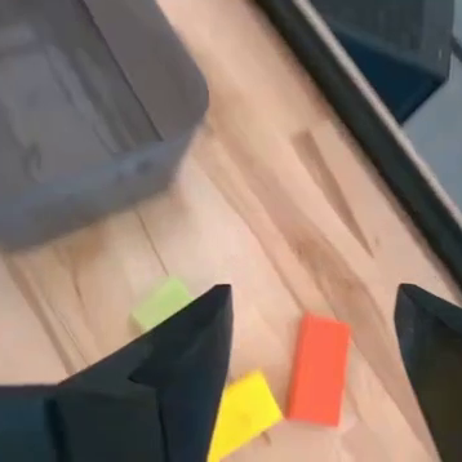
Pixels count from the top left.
Question: The yellow block at pixel (245, 411) is fixed in place; which horizontal direction should the red block at pixel (315, 368) be shifted to reach it?
Answer: left

Question: Moving right, would the gripper be retreating from the green block at pixel (161, 305)? (Y/N)
Answer: Y

Question: relative to the green block at pixel (161, 305), is the yellow block at pixel (245, 411) down or up in the photo
Answer: down

